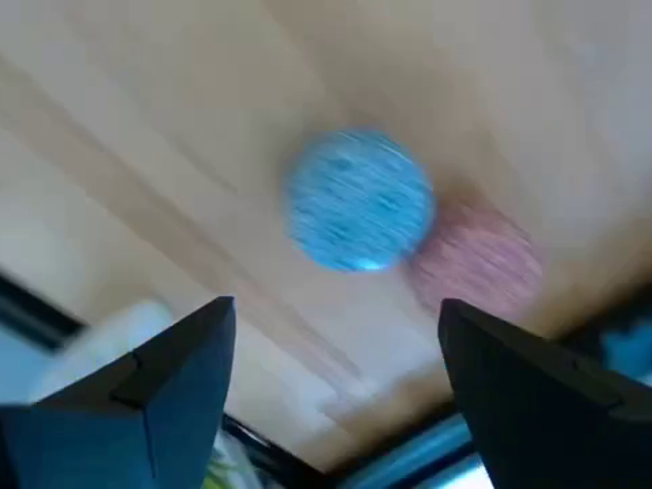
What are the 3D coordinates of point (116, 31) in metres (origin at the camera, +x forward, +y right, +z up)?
(0.170, -0.084, 0.085)

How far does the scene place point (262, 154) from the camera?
206mm

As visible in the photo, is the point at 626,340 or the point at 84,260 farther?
the point at 626,340

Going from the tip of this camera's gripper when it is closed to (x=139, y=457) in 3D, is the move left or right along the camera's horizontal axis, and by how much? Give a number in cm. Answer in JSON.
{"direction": "left", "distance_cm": 2.9}

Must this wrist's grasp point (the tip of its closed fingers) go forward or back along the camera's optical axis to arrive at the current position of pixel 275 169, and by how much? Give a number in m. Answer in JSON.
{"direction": "forward", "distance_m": 0.101}

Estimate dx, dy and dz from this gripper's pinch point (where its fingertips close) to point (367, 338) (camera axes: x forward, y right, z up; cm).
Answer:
(16.9, 2.1, -4.1)

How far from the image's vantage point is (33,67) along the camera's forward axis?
0.171 m

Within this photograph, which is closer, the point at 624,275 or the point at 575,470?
the point at 575,470

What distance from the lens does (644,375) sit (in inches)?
11.66

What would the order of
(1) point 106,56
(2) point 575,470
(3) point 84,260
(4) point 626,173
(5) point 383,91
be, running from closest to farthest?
1. (2) point 575,470
2. (1) point 106,56
3. (5) point 383,91
4. (3) point 84,260
5. (4) point 626,173

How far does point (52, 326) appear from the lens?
23.6cm

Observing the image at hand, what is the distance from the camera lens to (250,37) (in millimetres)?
179

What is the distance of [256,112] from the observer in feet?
0.640

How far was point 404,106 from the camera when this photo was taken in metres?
0.205

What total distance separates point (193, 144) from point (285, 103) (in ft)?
0.151

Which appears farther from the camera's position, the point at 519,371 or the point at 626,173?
the point at 626,173

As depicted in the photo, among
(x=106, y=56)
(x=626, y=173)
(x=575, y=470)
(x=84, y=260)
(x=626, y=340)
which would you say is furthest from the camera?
(x=626, y=340)

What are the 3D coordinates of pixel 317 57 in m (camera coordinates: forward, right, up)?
(0.187, -0.004, 0.080)

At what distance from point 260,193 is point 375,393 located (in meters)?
0.170

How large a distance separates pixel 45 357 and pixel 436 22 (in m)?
0.268

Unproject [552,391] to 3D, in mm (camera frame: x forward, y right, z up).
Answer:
(69, 34, -22)

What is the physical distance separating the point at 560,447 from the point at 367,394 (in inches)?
9.82

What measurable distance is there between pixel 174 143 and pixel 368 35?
9.7 cm

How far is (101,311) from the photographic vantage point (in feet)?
0.781

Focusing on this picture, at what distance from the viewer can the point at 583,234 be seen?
260 millimetres

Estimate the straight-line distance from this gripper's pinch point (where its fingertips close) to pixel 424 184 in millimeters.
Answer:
93

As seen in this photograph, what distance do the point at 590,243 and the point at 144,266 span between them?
252 millimetres
